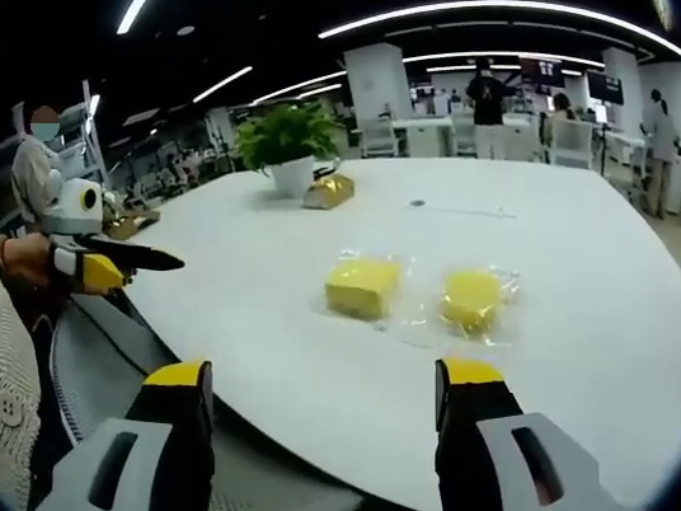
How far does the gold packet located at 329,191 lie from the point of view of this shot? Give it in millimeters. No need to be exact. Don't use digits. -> Seven hundred thirty-three millimetres.
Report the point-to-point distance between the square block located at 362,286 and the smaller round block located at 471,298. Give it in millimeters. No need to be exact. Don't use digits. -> One hundred forty millimetres.
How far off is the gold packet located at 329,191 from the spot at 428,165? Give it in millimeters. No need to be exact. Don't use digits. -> Five hundred one millimetres.
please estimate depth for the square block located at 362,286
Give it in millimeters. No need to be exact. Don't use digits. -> Three hundred forty-five millimetres.
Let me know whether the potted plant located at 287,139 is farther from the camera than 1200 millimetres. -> No.
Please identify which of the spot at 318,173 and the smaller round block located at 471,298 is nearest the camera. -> The smaller round block located at 471,298.
